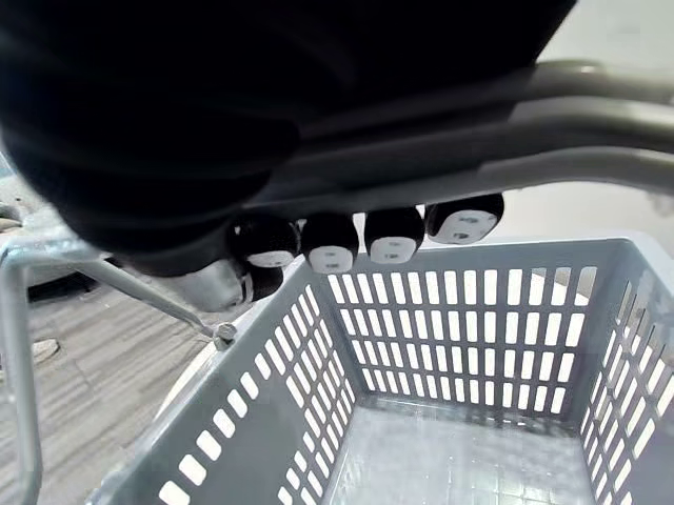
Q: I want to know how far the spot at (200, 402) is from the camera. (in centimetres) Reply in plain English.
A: I'd say 18.5 centimeters.
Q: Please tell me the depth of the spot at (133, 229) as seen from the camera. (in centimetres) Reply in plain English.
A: The camera is 6.0 centimeters from the spot at (133, 229).
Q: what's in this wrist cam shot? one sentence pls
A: A dark robotic hand with pale-tipped black fingers is over an empty grey plastic basket with slotted sides, with a wood-look floor off to the left.
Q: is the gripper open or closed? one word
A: Open
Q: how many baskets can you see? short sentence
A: There is one basket.
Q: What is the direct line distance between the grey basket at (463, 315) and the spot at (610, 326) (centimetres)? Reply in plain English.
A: I'd say 9.7 centimeters.
